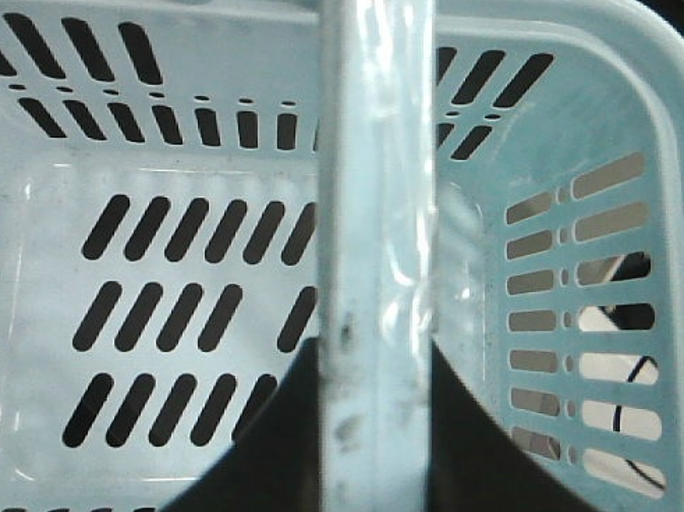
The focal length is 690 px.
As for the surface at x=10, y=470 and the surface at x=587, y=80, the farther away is the surface at x=10, y=470.
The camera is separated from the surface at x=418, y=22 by 0.091 m.
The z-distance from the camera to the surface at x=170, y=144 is 0.312 m.
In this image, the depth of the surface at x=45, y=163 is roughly 0.319 m.
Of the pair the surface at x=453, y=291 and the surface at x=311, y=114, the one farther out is the surface at x=453, y=291.
